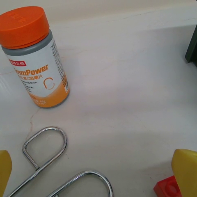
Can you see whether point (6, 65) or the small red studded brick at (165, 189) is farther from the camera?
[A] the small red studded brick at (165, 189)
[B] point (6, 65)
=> B
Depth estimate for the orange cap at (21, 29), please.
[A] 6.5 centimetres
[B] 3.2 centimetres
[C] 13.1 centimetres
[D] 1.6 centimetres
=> C
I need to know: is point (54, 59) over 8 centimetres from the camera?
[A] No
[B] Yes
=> B
